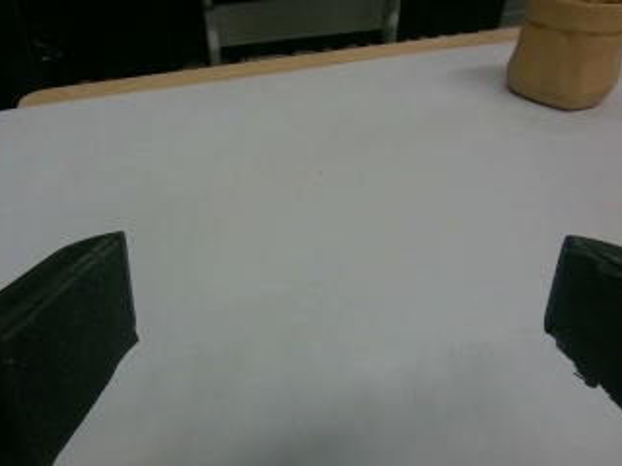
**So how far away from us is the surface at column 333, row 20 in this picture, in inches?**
73.0 in

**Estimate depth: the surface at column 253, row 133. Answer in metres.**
0.328 m

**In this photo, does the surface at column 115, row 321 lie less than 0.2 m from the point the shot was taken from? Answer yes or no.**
Yes

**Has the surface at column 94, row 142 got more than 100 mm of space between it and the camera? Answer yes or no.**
Yes

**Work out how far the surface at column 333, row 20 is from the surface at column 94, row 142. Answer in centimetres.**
178.2 cm

